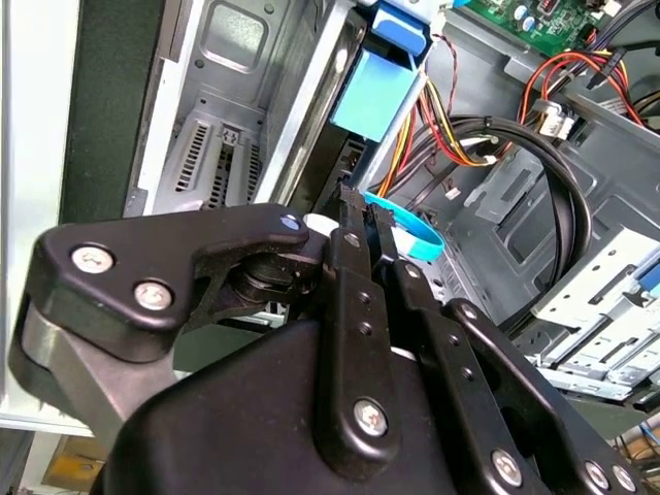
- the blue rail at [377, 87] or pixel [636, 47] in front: the blue rail at [377, 87]
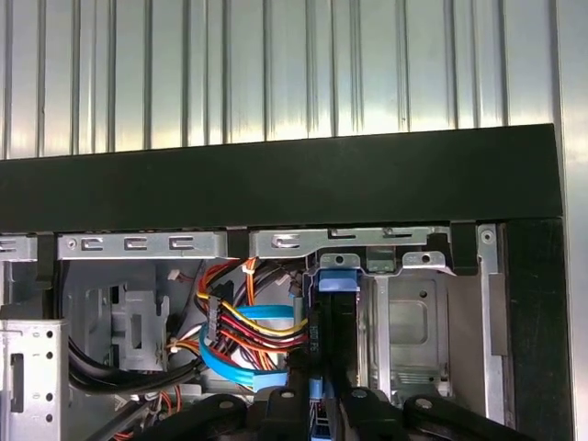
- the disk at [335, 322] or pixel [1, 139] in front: the disk at [335, 322]
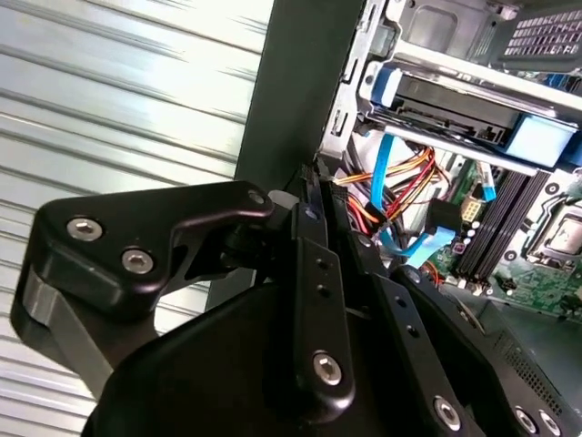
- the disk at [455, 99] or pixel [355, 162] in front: the disk at [455, 99]
